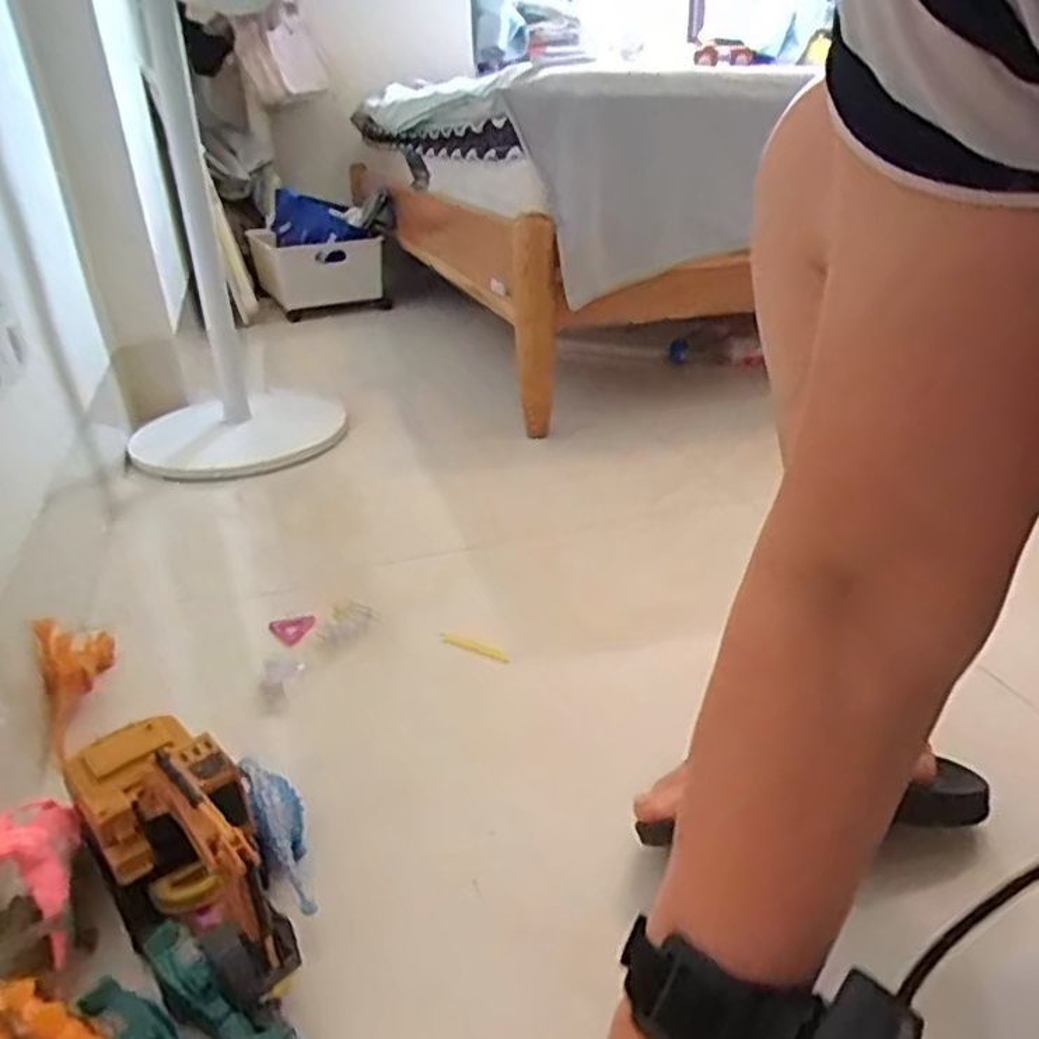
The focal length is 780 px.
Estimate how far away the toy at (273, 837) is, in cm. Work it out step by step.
Endpoints: (267, 769), (303, 914)
True span ≈ 10.3 cm
Span in the image = √((303 - 267)² + (914 - 769)²) = 149 px
Depth = focal length · true span / span in the image = 780 · 10.3 / 149 = 53.9 cm
